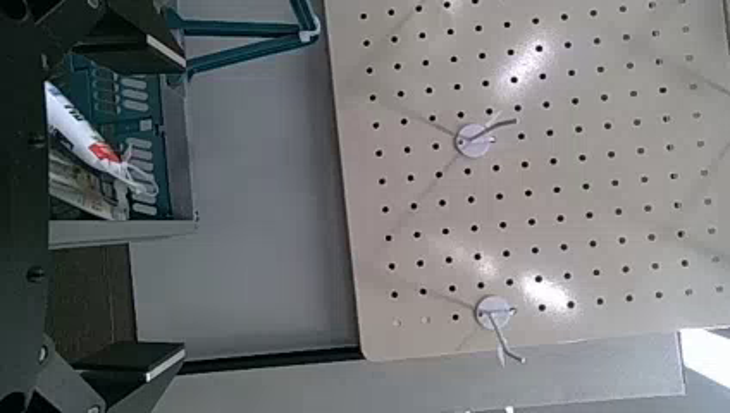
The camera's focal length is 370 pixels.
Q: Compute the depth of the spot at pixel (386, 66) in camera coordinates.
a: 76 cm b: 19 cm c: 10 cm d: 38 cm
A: d
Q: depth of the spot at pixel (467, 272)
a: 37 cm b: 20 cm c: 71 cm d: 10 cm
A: a
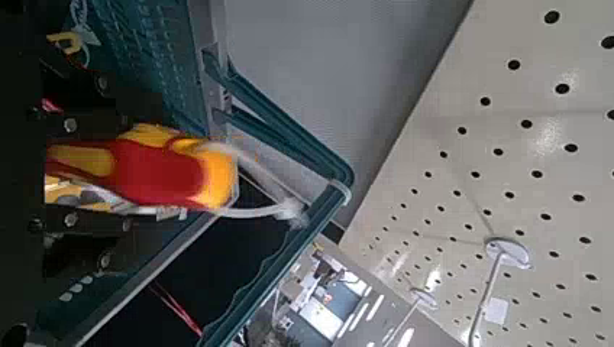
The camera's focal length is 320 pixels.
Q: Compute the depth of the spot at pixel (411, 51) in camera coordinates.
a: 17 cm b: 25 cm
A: b
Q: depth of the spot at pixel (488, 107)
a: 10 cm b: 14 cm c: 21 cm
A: c
